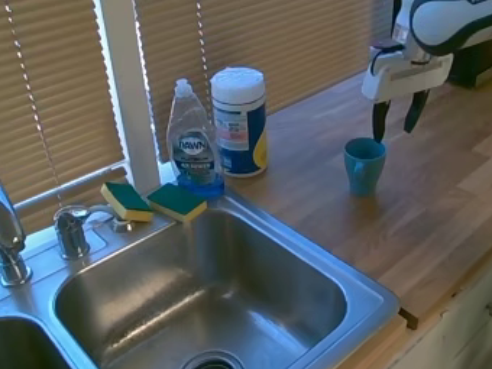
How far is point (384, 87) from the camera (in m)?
0.991
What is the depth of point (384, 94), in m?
1.000
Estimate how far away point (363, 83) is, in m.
0.998
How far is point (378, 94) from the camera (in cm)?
99.0
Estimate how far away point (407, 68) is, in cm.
100.9
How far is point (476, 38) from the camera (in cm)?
86.8
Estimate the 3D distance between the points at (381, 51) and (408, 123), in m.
0.215
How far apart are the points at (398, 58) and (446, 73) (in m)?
0.149
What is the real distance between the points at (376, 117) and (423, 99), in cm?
10.7
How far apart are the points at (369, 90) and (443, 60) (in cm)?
17.3
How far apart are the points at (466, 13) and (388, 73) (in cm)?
20.1
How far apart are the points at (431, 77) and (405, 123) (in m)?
0.113
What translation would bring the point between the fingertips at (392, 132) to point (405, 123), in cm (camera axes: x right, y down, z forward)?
3.0, -1.7, 2.3
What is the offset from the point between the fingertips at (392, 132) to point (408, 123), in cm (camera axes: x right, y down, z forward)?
3.4, -1.7, 1.7
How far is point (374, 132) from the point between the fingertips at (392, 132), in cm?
5.0
